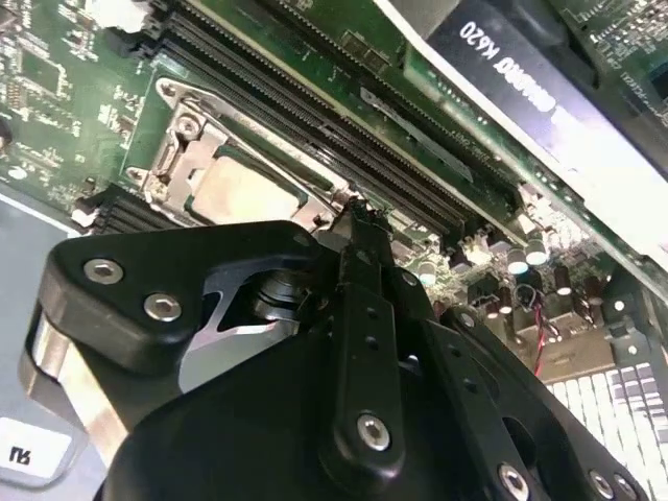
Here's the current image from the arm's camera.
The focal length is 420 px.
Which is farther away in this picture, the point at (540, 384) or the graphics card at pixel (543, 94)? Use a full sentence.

Of the point at (540, 384) and the graphics card at pixel (543, 94), the one sitting further away is the point at (540, 384).

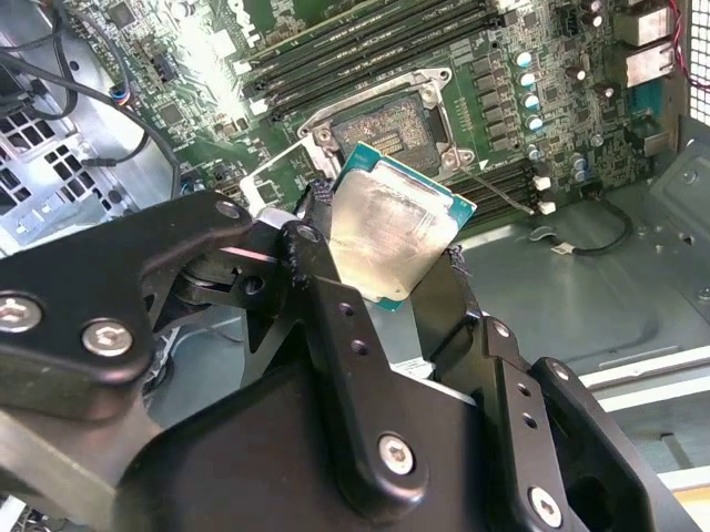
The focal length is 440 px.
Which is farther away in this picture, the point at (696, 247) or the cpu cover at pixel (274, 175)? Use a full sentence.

Of the point at (696, 247) and the cpu cover at pixel (274, 175), the one sitting further away is the cpu cover at pixel (274, 175).

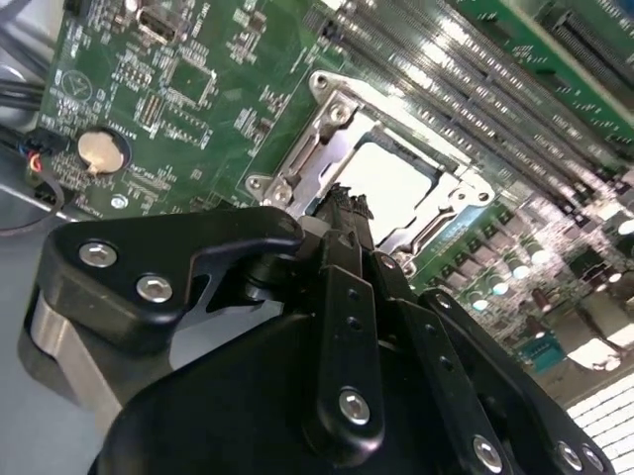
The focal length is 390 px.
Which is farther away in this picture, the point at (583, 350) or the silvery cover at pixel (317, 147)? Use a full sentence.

Of the point at (583, 350) and the silvery cover at pixel (317, 147), the one sitting further away is the point at (583, 350).

